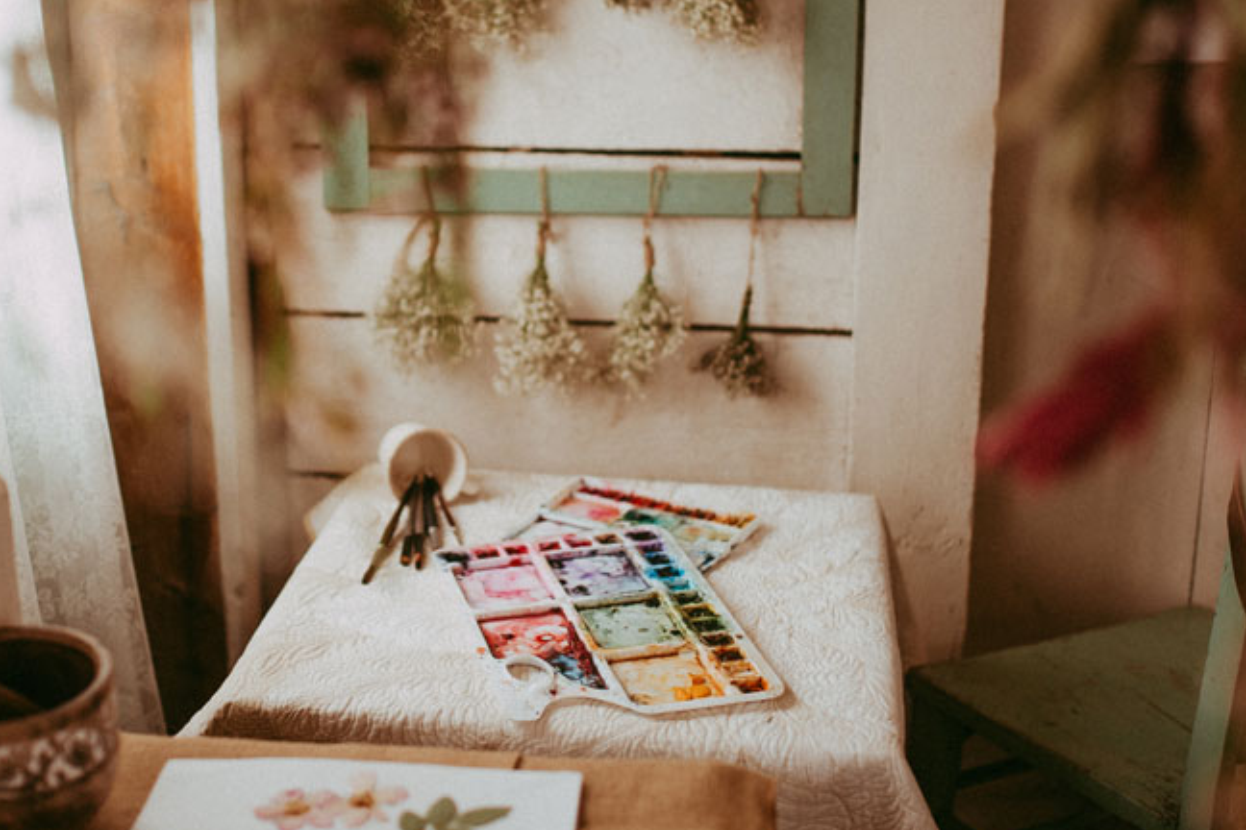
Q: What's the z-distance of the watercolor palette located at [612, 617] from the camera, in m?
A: 1.47 metres
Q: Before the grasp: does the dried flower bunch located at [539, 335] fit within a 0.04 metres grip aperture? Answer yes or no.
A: no
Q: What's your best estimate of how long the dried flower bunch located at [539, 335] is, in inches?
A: 8 inches
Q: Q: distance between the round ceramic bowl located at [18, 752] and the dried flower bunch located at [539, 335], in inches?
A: 32 inches
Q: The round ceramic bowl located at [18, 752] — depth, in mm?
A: 1043 millimetres
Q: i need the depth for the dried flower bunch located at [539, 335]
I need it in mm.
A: 1769 millimetres
